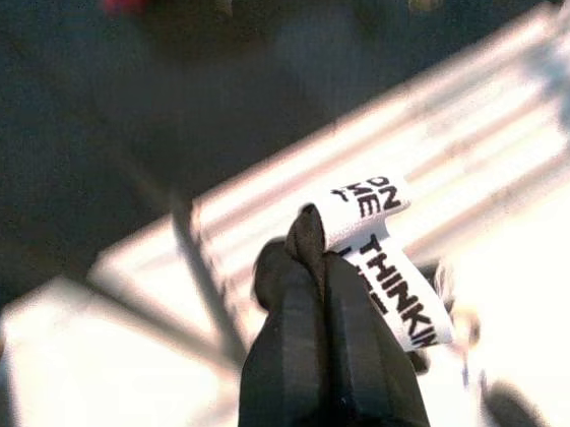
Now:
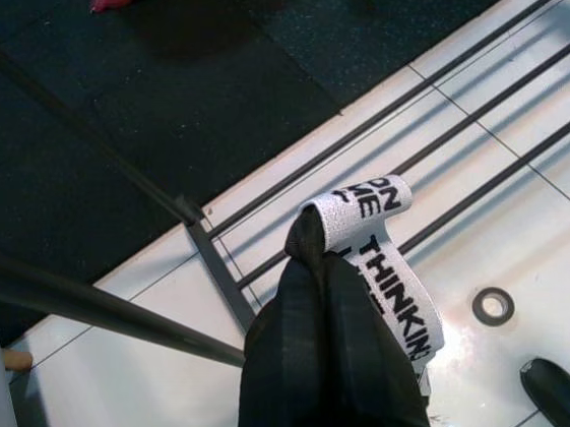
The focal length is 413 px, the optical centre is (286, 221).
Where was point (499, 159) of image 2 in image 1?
[482, 185]
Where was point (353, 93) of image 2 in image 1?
[349, 108]
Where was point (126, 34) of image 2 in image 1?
[132, 28]
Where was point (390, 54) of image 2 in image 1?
[388, 75]
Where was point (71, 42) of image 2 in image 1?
[76, 30]
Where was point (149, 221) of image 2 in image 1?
[140, 213]
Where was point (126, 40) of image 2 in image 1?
[132, 34]
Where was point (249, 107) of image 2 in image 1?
[248, 112]
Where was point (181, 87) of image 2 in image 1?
[182, 86]
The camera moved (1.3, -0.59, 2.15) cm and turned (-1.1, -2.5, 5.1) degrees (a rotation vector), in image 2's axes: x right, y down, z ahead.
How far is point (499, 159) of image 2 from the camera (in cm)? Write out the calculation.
Match in image 1: (482, 185)
Lens distortion: small
Without the rotation = (482, 185) rotated by (1.1, 2.5, -5.1) degrees = (501, 158)
Disparity in x = 501 − 499 = 2 px, too small to triangulate
Estimated depth ≈ 74.1 cm
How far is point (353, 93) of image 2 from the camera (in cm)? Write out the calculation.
Match in image 1: (349, 108)
Lens distortion: small
Without the rotation = (349, 108) rotated by (1.1, 2.5, -5.1) degrees = (357, 93)
Disparity in x = 357 − 353 = 4 px, too small to triangulate
Estimated depth ≈ 85.8 cm
